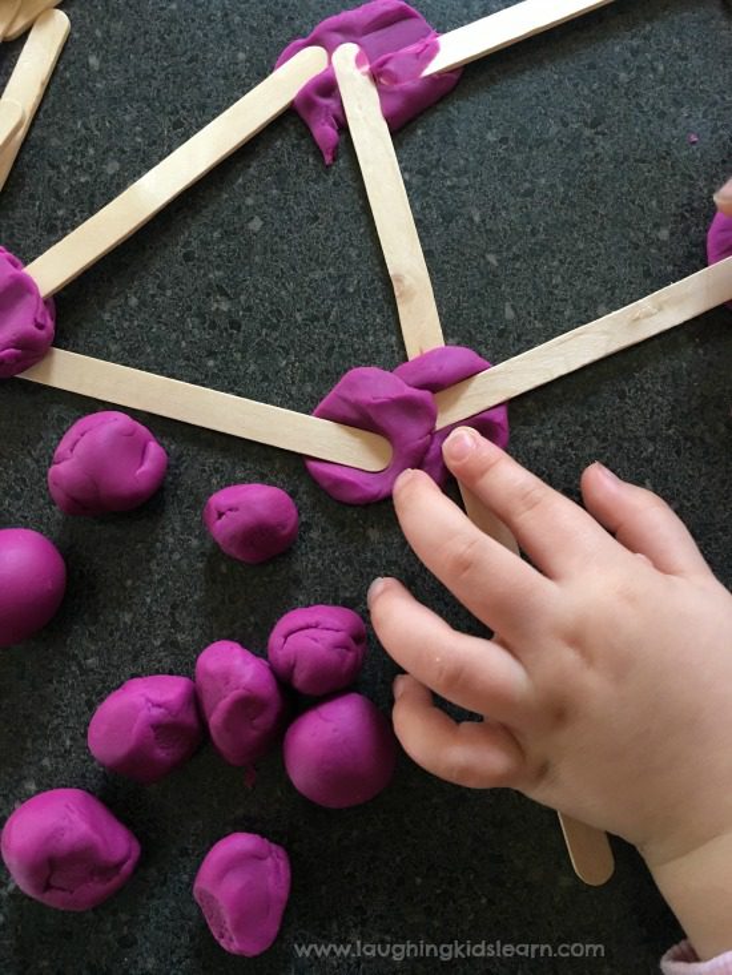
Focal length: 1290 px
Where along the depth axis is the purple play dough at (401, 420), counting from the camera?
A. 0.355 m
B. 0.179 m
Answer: A.
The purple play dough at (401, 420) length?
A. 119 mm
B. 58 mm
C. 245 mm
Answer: B.
